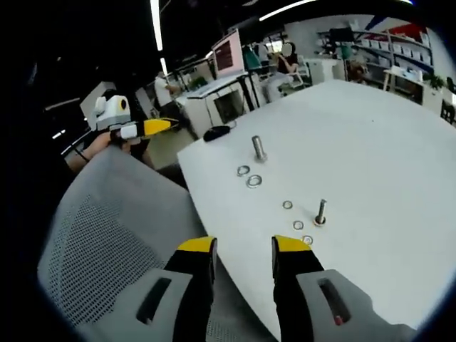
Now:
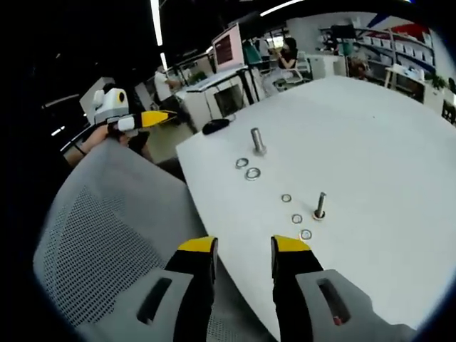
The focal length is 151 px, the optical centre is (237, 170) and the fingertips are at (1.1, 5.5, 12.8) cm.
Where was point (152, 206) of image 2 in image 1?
[155, 213]
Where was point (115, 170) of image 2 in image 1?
[117, 177]
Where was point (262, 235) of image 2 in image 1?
[263, 239]
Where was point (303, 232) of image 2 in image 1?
[304, 238]
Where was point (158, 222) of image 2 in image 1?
[161, 230]
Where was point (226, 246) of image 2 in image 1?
[226, 247]
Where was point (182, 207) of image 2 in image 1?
[183, 214]
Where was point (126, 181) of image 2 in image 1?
[128, 188]
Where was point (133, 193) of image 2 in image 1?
[136, 200]
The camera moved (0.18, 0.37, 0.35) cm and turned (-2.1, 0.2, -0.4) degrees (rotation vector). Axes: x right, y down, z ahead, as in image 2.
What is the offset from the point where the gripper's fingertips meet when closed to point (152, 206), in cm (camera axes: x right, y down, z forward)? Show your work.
Match in image 1: (155, 213)
Lens distortion: too large to triangulate
Depth by eye: about 23.2 cm
Right of the camera: about -15.2 cm
Down from the camera: about 6.4 cm
Offset = (right, down, depth) - fingertips = (-15.2, 6.4, 23.2) - (1.1, 5.5, 12.8) = (-16.3, 0.9, 10.4) cm
Between the fingers? no
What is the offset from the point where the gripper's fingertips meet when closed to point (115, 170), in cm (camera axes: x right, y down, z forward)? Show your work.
Match in image 1: (117, 177)
Lens distortion: too large to triangulate
Depth by eye: about 19.5 cm
Right of the camera: about -21.1 cm
Down from the camera: about 0.1 cm
Offset = (right, down, depth) - fingertips = (-21.1, 0.1, 19.5) - (1.1, 5.5, 12.8) = (-22.2, -5.4, 6.7) cm
Between the fingers? no
